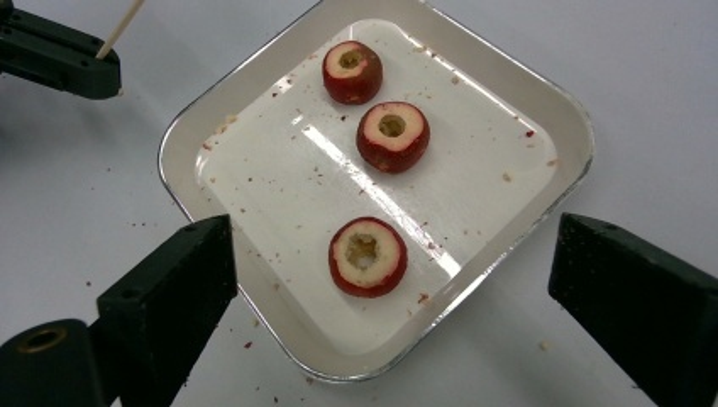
The 3D distance between the lone fruit at (366, 256) and pixel (618, 33) comes to 164 millimeters.
Of pixel (234, 285) and pixel (290, 277), the one nearer the lens is pixel (234, 285).
The picture puts the lone fruit at (366, 256) at a depth of 140 millimeters.
From the look of it, pixel (90, 38) is 168 millimeters from the camera.
Comparing pixel (138, 26) with pixel (618, 33), the nearer to the camera is pixel (618, 33).
